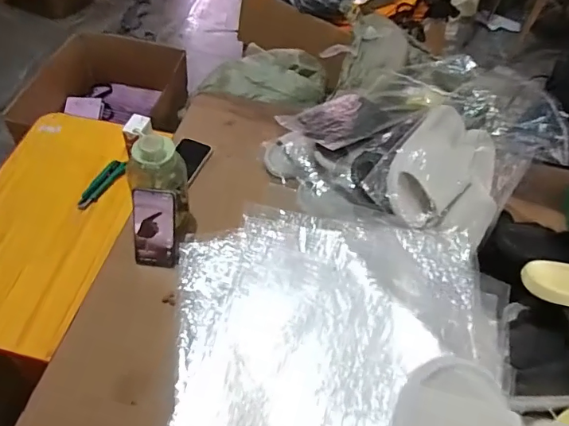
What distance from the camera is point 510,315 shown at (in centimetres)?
91.2

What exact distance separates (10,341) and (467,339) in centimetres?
72.1

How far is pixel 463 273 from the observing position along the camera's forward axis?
621 millimetres

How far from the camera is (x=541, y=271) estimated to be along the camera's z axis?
825 mm

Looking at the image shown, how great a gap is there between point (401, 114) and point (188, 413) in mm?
750

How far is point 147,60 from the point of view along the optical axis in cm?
182.7

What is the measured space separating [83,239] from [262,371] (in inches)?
22.38

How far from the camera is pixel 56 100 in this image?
1.544 meters

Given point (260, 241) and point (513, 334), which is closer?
point (260, 241)

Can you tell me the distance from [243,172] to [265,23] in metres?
1.592

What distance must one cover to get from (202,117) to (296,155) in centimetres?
26.5

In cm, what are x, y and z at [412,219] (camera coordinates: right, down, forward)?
(20.7, 1.1, 80.1)

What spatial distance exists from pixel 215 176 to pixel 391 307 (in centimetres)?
58.4

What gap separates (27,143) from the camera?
107.8cm

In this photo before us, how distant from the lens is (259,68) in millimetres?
1464

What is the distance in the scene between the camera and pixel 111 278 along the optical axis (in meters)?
0.871

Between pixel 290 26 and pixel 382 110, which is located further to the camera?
pixel 290 26

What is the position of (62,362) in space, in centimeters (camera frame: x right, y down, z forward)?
(-37.7, 25.3, 77.0)

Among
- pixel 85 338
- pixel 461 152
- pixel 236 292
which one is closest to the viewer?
pixel 236 292

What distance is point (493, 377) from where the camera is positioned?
532mm

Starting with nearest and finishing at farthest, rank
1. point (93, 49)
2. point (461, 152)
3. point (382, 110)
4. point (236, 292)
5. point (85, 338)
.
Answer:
point (236, 292) < point (85, 338) < point (461, 152) < point (382, 110) < point (93, 49)

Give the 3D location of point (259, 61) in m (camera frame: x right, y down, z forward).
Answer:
(-0.078, -0.466, 1.474)

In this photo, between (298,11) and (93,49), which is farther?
(298,11)
